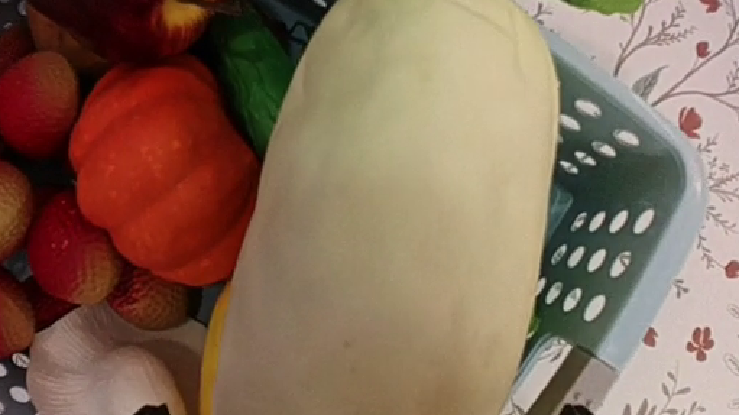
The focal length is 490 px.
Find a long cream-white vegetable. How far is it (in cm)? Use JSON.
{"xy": [383, 288], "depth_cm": 8.6}
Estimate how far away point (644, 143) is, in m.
0.13
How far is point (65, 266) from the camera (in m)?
0.14
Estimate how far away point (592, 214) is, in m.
0.17
